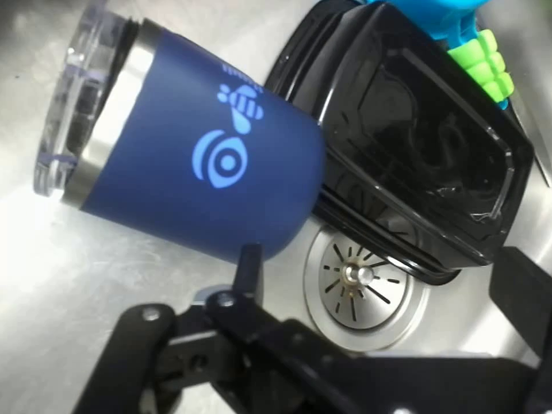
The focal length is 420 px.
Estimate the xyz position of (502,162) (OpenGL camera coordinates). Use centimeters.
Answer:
(17.0, 3.4, -30.8)

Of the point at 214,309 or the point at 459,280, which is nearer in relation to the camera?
the point at 214,309

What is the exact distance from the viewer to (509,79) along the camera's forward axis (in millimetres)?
326

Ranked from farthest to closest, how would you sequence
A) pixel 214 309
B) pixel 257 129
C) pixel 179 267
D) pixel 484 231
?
1. pixel 484 231
2. pixel 179 267
3. pixel 257 129
4. pixel 214 309

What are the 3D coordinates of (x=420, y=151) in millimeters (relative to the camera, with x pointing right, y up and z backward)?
(94, 36, -270)

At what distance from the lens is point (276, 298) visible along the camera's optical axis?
287 mm

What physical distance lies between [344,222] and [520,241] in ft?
0.762

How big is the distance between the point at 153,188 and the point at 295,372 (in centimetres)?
10.7

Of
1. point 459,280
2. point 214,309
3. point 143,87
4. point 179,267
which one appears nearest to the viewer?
point 214,309

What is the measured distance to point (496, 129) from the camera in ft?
0.987

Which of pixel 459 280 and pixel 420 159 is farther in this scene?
pixel 459 280

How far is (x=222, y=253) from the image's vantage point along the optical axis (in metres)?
0.197

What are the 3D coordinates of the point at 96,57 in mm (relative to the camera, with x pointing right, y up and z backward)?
(-65, 55, -158)

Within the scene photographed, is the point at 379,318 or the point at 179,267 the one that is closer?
the point at 179,267

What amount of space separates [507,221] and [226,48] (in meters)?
0.243

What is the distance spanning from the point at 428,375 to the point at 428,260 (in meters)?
0.247

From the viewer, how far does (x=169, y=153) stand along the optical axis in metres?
0.163

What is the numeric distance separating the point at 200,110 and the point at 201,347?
0.092m

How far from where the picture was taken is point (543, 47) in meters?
0.366

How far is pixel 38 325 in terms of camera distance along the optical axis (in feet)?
0.727

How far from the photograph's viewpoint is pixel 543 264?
0.412m

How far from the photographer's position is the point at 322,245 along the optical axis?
0.990 feet

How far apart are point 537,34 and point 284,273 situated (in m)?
0.310
